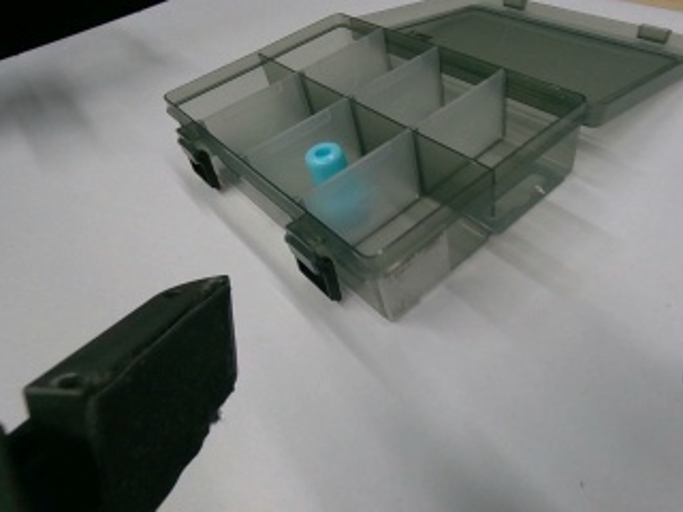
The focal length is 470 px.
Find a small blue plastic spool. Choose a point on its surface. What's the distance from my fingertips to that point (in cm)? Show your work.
Where the fingertips would meet: at (450, 282), depth ~ 11.2 cm
Small blue plastic spool: at (325, 158), depth ~ 20.8 cm
Forward = object depth - fingertip depth = 20.8 - 11.2 = 9.6 cm
Right of the fingertips ~ -4.8 cm
Down from the fingertips ~ -5.0 cm
Straight-line distance = sqrt(forward**2 + right**2 + down**2) = sqrt(9.6**2 + (-4.8)**2 + (-5.0)**2) = 11.8 cm
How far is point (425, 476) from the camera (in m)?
0.148
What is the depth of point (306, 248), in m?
0.183
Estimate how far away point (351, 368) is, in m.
0.179
